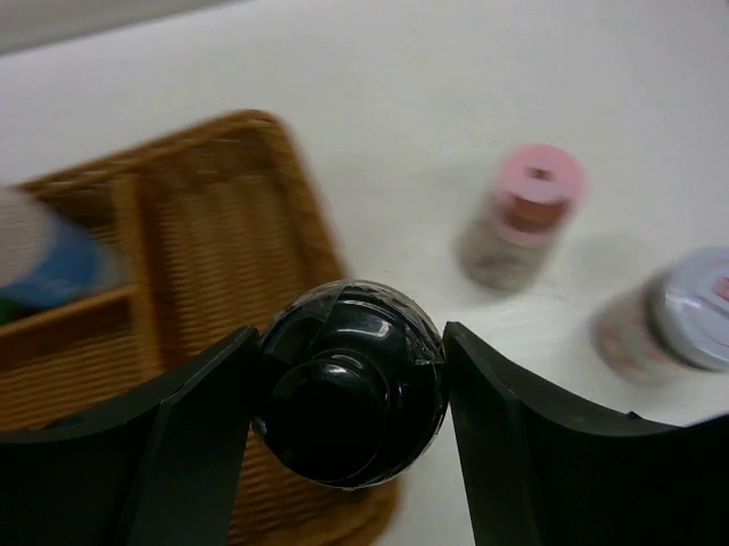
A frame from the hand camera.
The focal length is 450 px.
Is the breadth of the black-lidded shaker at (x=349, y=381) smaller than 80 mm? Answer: yes
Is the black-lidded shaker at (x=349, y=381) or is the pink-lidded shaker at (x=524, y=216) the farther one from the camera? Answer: the pink-lidded shaker
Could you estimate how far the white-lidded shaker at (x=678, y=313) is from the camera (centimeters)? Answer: 20.9 cm
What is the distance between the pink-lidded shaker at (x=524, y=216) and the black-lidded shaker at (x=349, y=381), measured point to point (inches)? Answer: 6.4 in
